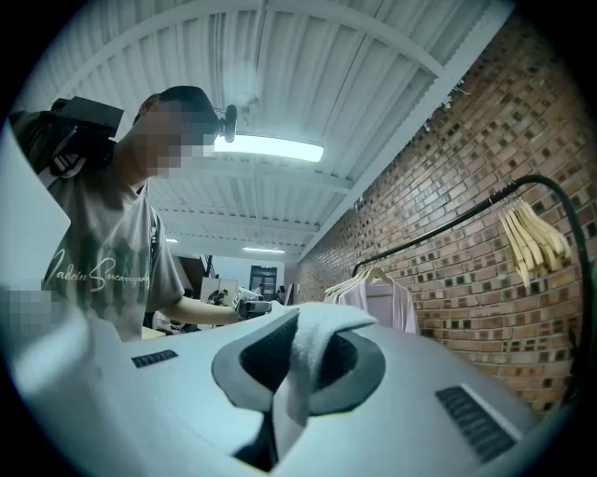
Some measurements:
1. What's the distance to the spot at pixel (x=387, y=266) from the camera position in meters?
Maybe 1.11 m.
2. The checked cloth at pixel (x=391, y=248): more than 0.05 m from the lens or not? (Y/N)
The camera can't see the checked cloth from here.
